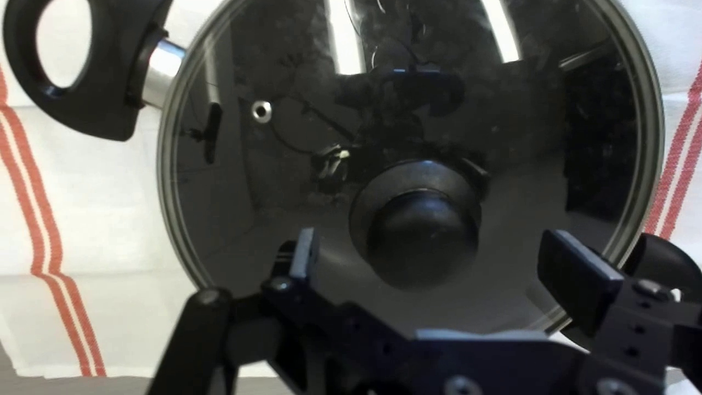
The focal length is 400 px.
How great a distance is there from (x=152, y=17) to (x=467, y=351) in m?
0.186

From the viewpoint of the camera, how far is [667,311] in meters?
0.108

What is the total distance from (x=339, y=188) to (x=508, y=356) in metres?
0.111

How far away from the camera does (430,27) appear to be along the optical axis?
166mm

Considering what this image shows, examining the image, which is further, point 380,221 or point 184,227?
point 184,227

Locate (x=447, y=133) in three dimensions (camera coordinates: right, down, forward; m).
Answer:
(0.042, -0.029, 0.179)

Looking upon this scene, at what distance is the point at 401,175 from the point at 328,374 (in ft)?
0.284

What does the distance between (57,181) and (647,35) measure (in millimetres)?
436

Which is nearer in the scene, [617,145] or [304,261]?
[304,261]

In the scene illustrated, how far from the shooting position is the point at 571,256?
0.138 metres

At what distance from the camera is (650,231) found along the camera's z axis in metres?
0.336

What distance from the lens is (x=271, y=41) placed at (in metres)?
0.168

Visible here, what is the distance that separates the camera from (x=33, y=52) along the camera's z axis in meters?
0.177

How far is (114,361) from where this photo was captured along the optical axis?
38.8 cm

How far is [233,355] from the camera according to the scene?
4.23 inches

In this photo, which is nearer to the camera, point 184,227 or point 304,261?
point 304,261

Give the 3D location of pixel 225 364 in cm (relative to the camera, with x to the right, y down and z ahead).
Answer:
(-3.0, 3.8, 9.4)
